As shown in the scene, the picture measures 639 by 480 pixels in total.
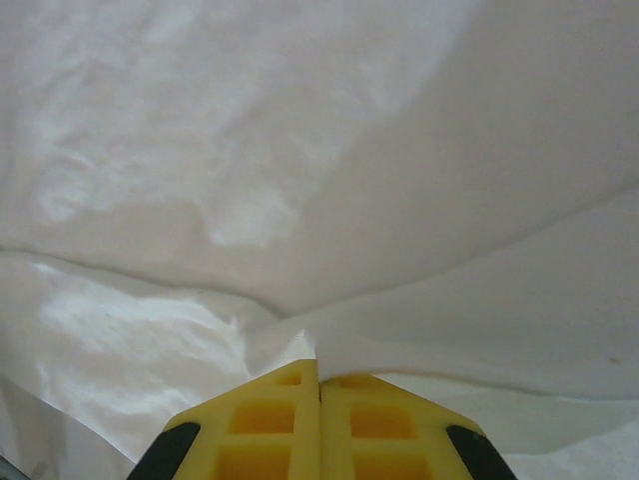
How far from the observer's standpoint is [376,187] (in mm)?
122

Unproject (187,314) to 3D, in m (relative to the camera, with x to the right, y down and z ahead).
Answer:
(-0.062, 0.035, 0.186)

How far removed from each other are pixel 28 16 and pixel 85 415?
0.25 meters

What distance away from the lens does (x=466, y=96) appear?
0.10 metres

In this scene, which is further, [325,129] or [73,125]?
[73,125]

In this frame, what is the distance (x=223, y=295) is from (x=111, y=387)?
138mm

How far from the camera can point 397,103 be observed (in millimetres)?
112

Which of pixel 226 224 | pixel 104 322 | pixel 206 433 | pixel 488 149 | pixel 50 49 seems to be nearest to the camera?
pixel 206 433

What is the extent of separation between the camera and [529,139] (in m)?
0.10

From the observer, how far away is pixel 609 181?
0.09 metres

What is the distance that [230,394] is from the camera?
0.244 feet

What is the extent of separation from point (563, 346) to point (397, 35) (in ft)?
0.32

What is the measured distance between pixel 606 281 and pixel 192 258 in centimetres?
15.0

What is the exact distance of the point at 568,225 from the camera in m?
0.10

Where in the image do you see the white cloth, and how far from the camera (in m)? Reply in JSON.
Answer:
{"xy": [469, 330], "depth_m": 0.119}

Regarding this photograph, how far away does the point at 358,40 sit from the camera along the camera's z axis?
0.371 feet

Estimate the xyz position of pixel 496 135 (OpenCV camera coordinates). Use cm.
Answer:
(4.7, -2.7, 10.2)

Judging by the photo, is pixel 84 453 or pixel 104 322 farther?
pixel 84 453
